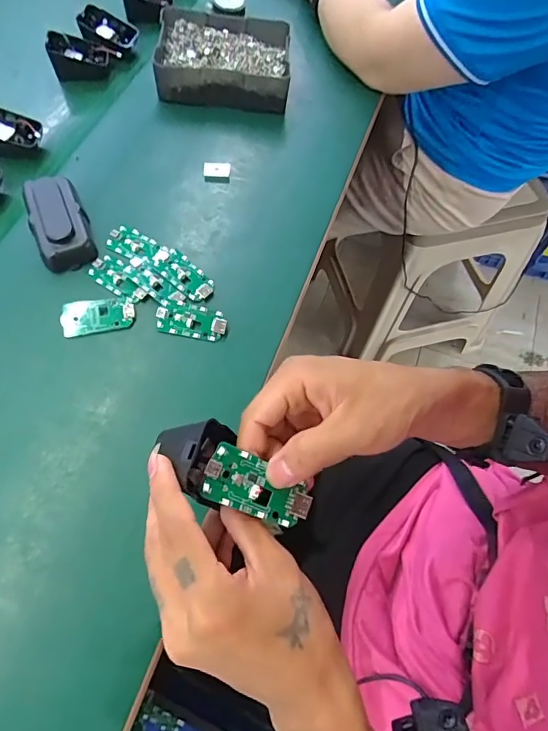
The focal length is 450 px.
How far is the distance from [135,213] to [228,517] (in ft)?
1.125

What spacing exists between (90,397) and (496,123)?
0.619 m

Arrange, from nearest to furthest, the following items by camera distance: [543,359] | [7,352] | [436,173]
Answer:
1. [7,352]
2. [436,173]
3. [543,359]

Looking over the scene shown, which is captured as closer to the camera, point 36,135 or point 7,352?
point 7,352

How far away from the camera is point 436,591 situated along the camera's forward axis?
40.4 cm

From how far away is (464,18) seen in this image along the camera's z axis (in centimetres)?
48.6

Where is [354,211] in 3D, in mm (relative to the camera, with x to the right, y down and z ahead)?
(147, -278, 811)

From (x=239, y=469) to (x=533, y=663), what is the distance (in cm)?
27.8

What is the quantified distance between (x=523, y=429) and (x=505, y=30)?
44.4cm

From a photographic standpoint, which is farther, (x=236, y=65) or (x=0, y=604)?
(x=236, y=65)

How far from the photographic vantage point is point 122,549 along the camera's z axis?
0.338 meters

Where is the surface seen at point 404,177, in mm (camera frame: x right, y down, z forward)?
(213, -307, 730)

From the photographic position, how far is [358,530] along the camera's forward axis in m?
0.536

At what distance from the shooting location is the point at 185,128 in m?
0.543

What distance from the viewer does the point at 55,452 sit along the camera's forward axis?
0.364 m

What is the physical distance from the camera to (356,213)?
2.675 feet

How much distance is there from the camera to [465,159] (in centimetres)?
66.6

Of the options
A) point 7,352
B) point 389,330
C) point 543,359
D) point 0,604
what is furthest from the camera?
point 543,359

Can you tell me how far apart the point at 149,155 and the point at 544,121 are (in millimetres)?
512

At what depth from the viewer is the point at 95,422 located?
1.235ft

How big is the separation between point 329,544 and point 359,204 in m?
0.571

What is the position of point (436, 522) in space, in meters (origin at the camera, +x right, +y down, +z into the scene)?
(0.161, 0.155, 0.443)

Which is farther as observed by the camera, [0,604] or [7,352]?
[7,352]
